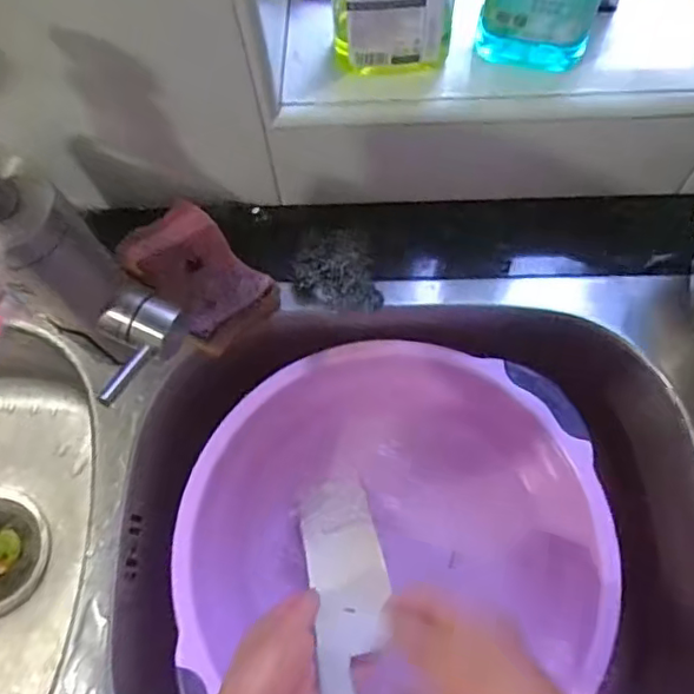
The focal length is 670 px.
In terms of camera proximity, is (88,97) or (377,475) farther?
(377,475)

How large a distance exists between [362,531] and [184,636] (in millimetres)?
168

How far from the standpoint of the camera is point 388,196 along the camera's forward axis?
55.6 cm

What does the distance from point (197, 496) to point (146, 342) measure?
151mm

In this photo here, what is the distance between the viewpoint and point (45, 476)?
0.641m

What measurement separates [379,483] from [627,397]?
23.4 centimetres

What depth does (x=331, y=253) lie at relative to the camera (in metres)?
0.542

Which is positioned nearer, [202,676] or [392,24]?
[392,24]

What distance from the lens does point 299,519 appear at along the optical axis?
61.3cm

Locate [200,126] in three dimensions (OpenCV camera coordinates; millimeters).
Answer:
(-111, -168, 505)

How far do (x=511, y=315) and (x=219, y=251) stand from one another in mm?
244

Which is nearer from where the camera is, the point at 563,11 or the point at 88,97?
the point at 563,11

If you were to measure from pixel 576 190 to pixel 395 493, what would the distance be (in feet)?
1.036

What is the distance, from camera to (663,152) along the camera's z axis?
1.682 ft

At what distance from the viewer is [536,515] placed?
21.95 inches

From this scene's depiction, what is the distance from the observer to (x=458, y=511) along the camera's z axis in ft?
2.003

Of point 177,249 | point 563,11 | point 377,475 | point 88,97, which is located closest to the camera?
point 563,11

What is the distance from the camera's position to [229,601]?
575 millimetres

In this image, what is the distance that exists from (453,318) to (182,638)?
324mm

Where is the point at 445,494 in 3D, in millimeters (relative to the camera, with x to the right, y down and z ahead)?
(90, 134, 614)

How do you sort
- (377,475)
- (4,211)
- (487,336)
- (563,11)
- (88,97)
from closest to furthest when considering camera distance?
(4,211), (563,11), (88,97), (487,336), (377,475)

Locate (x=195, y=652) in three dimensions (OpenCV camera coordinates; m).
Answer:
(-0.111, 0.222, 0.493)

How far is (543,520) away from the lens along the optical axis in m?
0.552
